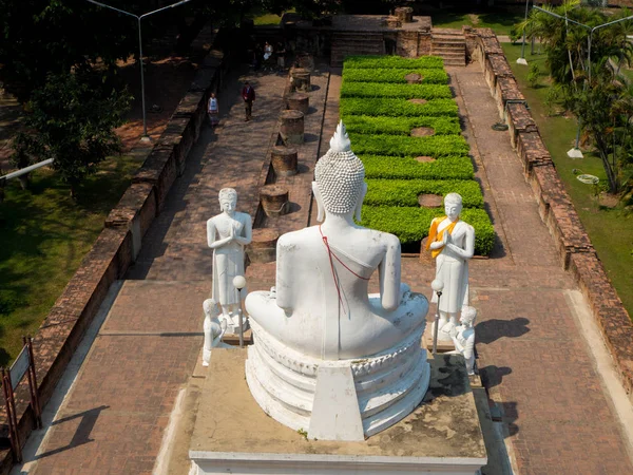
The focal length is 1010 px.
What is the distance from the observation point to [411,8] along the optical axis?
36656mm

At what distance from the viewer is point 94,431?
49.0 feet

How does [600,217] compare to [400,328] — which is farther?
[600,217]

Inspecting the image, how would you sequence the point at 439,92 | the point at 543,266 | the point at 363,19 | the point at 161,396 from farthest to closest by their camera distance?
the point at 363,19 → the point at 439,92 → the point at 543,266 → the point at 161,396

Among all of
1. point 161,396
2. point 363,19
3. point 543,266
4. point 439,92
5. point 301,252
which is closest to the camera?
point 301,252

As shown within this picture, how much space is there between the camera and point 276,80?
32031 millimetres

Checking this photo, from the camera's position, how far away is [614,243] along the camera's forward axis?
22000 mm

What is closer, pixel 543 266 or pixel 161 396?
pixel 161 396

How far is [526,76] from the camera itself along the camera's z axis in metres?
33.0

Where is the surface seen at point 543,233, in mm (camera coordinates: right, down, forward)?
(4851, -79, 21547)

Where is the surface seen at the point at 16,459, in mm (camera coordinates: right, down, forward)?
(-4228, 3128, 14227)

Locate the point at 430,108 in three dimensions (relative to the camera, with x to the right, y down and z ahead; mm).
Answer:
(3163, -3571, 27906)

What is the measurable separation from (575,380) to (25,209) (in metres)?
13.2

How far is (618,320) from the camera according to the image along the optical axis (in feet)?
56.6

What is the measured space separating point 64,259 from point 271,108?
34.2 ft

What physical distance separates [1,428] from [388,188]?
11.0 meters

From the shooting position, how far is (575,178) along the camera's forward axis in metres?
25.5

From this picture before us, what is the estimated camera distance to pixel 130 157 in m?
26.1

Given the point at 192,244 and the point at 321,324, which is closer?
the point at 321,324

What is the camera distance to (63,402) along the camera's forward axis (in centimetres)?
1555

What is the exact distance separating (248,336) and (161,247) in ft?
17.7

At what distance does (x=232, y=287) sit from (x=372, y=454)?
17.5 feet

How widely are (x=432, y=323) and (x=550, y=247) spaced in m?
5.39
